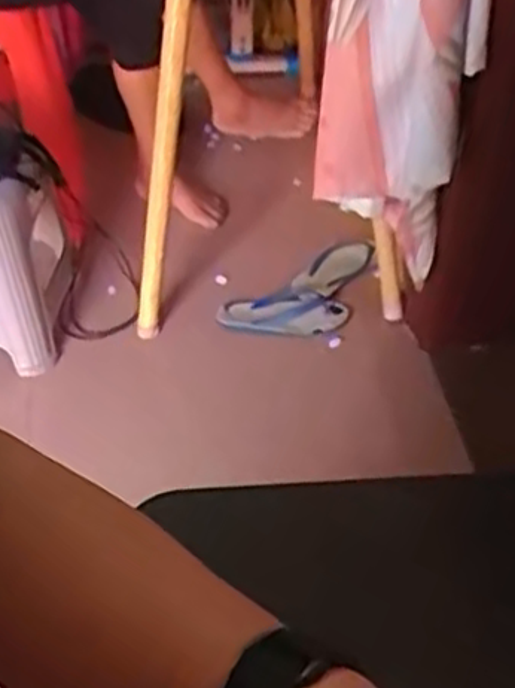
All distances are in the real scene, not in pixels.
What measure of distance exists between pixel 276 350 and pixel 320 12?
691 millimetres

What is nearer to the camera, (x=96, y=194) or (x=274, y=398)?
(x=274, y=398)

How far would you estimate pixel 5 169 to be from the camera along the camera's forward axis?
4.732 feet

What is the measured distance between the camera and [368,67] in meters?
1.24

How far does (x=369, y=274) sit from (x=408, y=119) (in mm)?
593

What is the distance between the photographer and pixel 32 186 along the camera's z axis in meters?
1.44

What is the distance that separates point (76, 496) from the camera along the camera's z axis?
14.18 inches

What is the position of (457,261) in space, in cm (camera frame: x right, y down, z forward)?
(38.5, -15.5, 174.9)

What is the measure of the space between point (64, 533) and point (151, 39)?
1.47 meters

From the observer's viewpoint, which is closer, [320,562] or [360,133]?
[320,562]

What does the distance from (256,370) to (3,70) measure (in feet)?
2.49

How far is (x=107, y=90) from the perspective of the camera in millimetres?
2282

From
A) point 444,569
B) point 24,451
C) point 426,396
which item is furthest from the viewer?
point 426,396

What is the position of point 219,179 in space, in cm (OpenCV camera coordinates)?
(-8.7, -37.8, 215.6)

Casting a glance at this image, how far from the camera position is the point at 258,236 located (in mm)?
2119

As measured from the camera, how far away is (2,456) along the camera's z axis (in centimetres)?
36.9

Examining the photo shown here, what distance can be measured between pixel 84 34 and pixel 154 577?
2.11 metres

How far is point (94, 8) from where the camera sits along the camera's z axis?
1725 millimetres

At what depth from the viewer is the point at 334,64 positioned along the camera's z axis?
1279 millimetres

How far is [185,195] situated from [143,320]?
367 millimetres

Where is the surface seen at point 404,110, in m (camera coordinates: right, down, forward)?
(0.199, -0.311, 1.251)

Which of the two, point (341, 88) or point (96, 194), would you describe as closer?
point (341, 88)

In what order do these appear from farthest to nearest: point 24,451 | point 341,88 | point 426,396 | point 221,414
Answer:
point 221,414
point 426,396
point 341,88
point 24,451
